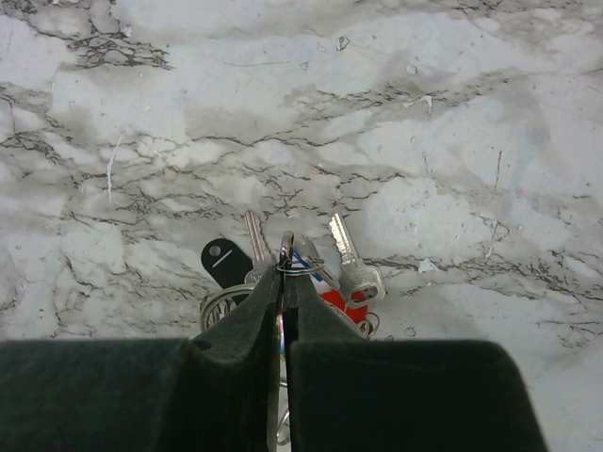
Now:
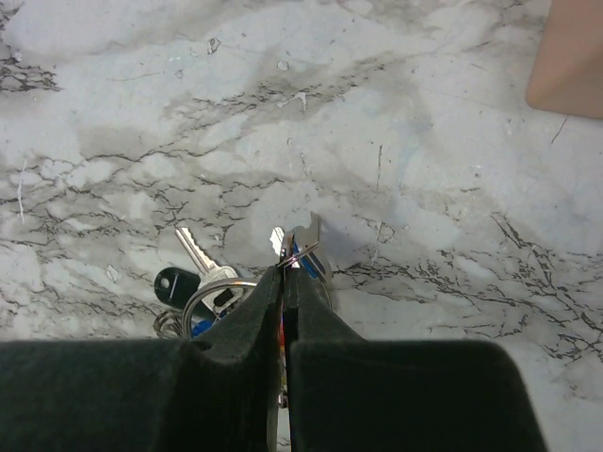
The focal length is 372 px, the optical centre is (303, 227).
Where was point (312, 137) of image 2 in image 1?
[435, 138]
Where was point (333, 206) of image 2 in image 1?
[451, 204]
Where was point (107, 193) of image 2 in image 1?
[212, 175]
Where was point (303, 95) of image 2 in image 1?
[429, 98]
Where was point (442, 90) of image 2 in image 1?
[560, 106]
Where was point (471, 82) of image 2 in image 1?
[586, 101]
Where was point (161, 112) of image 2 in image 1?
[281, 100]
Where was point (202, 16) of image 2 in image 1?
[332, 15]
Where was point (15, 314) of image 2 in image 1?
[87, 296]
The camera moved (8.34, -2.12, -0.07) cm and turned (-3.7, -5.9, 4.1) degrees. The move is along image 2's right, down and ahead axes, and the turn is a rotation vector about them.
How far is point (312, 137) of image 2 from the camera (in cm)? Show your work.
Same point in image 1: (435, 138)
Lens distortion: small
With the camera's turn undone = (435, 138) rotated by (3.7, 5.9, -4.1) degrees = (475, 96)
Disparity in x = 475 - 312 = 163 px
Pixels from centre = 475 - 303 = 172 px
Depth = (focal length * move right - pixels from centre * move ahead) / disparity = (372 * 8.34 - 172 * (-0.07)) / 163 = (3102.48 - (-12.04)) / 163 = 3114.52 / 163 = 19.1 cm
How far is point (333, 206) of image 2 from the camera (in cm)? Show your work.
Same point in image 1: (451, 204)
Lens distortion: small
With the camera's turn undone = (451, 204) rotated by (3.7, 5.9, -4.1) degrees = (496, 165)
Disparity in x = 496 - 333 = 163 px
Pixels from centre = 496 - 303 = 193 px
Depth = (focal length * move right - pixels from centre * move ahead) / disparity = (372 * 8.34 - 193 * (-0.07)) / 163 = (3102.48 - (-13.51)) / 163 = 3115.99 / 163 = 19.1 cm
